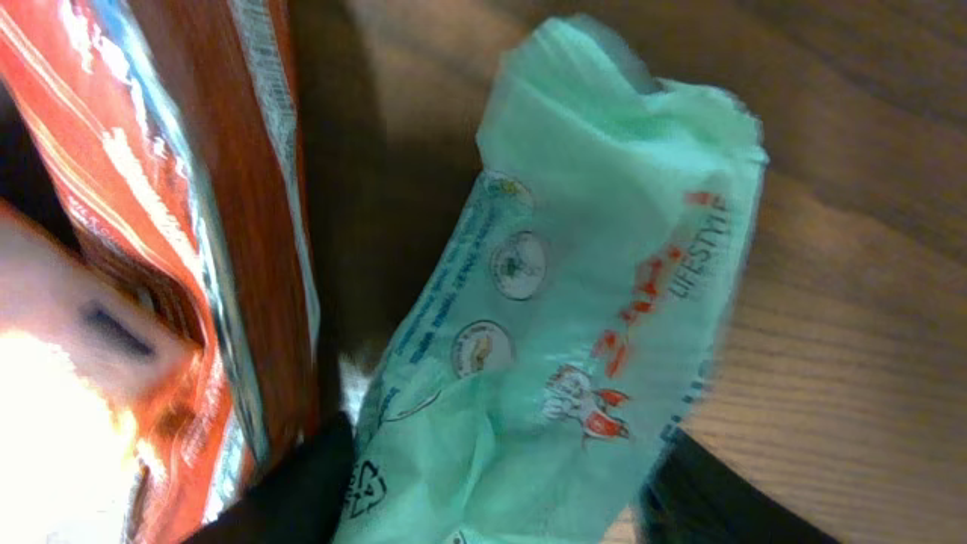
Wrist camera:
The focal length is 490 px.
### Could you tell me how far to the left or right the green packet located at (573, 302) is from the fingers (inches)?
It comes to 0.6 inches right.

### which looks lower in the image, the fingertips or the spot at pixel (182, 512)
The spot at pixel (182, 512) is lower in the image.

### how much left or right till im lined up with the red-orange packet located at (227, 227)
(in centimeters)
It's 3.0 centimeters left.

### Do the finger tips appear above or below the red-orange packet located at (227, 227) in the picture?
The finger tips appear below the red-orange packet located at (227, 227) in the picture.

